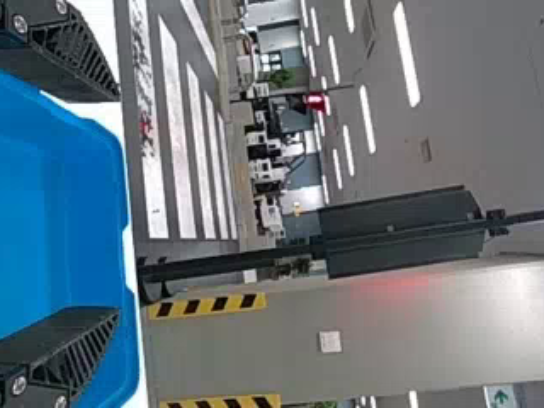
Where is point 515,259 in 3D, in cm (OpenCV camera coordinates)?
(168.3, 38.3, 262.2)

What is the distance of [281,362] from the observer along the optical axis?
2354mm

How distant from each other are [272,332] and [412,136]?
11.246 feet

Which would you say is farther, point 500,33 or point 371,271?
point 500,33

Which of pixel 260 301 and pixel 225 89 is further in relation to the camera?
pixel 225 89

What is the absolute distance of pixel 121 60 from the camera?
101.08 inches

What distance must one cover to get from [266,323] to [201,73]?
13.664 ft

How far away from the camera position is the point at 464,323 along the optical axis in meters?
2.301

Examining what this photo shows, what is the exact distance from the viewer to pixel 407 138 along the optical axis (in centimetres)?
496.3

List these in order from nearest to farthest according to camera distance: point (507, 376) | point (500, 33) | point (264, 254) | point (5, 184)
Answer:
point (5, 184)
point (264, 254)
point (507, 376)
point (500, 33)

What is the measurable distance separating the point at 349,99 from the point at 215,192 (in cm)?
330.4

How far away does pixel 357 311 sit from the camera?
235.7 cm

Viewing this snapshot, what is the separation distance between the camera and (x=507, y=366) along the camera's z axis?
89.00 inches

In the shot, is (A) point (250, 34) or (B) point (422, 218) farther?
(A) point (250, 34)

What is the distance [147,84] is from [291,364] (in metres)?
2.442

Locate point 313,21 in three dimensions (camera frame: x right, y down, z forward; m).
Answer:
(0.777, -3.455, 6.971)

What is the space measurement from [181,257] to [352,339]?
169.9 centimetres

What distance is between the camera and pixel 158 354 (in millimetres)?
2409

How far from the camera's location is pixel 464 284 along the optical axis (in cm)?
232.2

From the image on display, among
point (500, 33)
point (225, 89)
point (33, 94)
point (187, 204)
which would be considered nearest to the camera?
point (33, 94)

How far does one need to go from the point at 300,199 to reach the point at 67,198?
23.230ft

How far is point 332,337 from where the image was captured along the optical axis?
7.705 feet

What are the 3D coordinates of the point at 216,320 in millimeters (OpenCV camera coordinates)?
(-366, 767, 2415)
